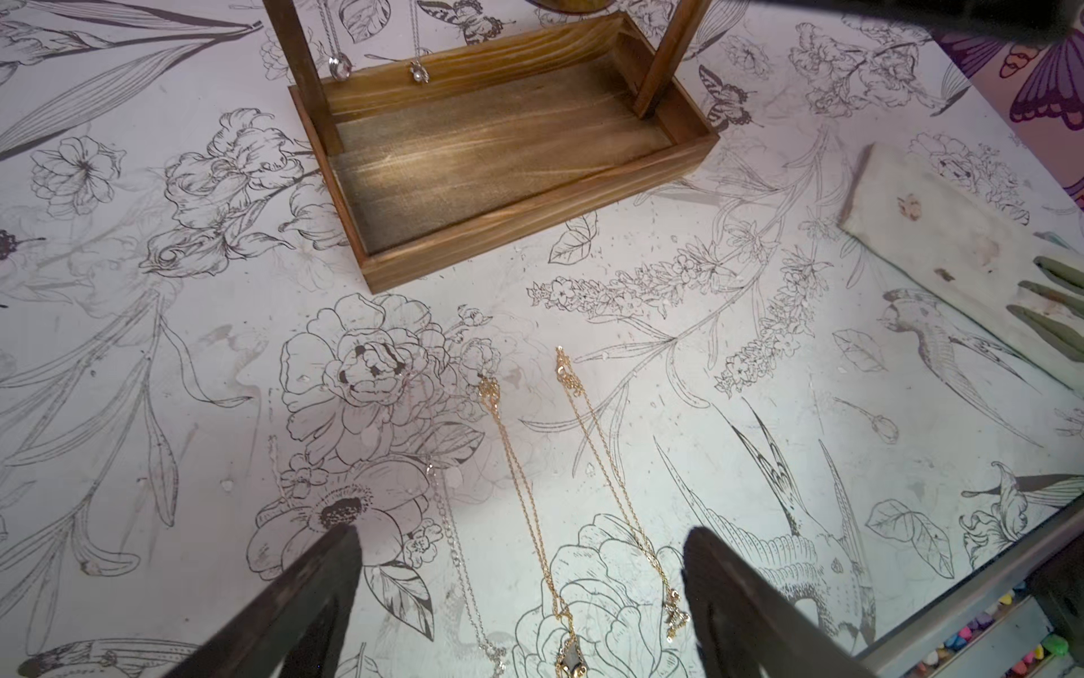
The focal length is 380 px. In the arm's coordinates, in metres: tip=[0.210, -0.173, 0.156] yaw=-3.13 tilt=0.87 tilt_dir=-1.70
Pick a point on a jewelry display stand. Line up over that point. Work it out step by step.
Jewelry display stand: pixel (551, 121)
Spot straight below the gripper: (485, 517)
Gap right in the image ≈ 0.047 m
Gap up in the image ≈ 0.304 m
Image right, in the arm's axes = (cos(yaw), sin(yaw)) = (cos(-3.13), sin(-3.13)) = (-1.000, -0.012)
Image up, in the arm's axes = (-sin(yaw), cos(yaw)) = (0.012, -1.000)
Move = gap right × image right + gap up × image up = 0.047 × (-1.000, -0.012) + 0.304 × (0.012, -1.000) = (-0.043, -0.305) m
Target = tip + move = (0.210, -0.173) + (-0.043, -0.305) = (0.167, -0.478) m
Distance to move = √((-0.043)² + (-0.305)²) = 0.308 m
Lined up already (within 0.02 m)? 0.308 ≥ 0.02, so no
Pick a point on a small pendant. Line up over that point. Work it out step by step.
Small pendant: pixel (419, 74)
Spot straight below the gripper: (485, 517)
Gap right in the image ≈ -0.065 m
Gap up in the image ≈ 0.295 m
Image right, in the arm's axes = (cos(yaw), sin(yaw)) = (cos(-3.13), sin(-3.13)) = (-1.000, -0.012)
Image up, in the arm's axes = (-sin(yaw), cos(yaw)) = (0.012, -1.000)
Move = gap right × image right + gap up × image up = -0.065 × (-1.000, -0.012) + 0.295 × (0.012, -1.000) = (0.069, -0.294) m
Target = tip + move = (0.210, -0.173) + (0.069, -0.294) = (0.279, -0.467) m
Distance to move = √(0.069² + (-0.294)²) = 0.302 m
Lined up already (within 0.02 m)? 0.302 ≥ 0.02, so no
